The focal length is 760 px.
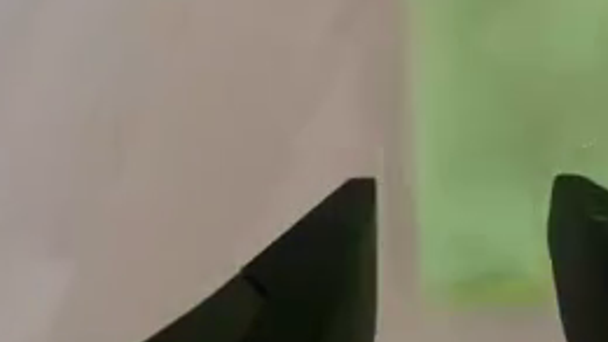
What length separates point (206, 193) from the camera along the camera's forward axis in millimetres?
221

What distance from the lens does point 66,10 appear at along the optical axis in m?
0.23

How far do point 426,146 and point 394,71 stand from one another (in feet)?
0.07

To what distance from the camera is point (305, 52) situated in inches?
8.18

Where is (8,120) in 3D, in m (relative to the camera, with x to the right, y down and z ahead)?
(-0.090, -0.016, 0.243)

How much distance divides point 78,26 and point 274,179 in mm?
78

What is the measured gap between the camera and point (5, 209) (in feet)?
0.80

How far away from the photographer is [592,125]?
18.2 centimetres

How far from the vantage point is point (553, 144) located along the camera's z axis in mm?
186

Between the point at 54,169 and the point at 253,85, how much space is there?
0.226 feet

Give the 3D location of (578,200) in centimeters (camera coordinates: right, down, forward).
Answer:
(3.5, 0.4, 9.3)

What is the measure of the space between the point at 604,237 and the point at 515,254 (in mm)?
113

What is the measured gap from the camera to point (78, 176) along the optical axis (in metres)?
0.23

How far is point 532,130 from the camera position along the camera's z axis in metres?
0.19

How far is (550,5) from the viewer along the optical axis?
18.4 cm

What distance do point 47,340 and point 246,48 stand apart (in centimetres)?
10.7

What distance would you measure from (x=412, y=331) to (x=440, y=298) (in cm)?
1.2

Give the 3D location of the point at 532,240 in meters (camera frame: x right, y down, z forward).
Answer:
(0.058, 0.017, 0.189)
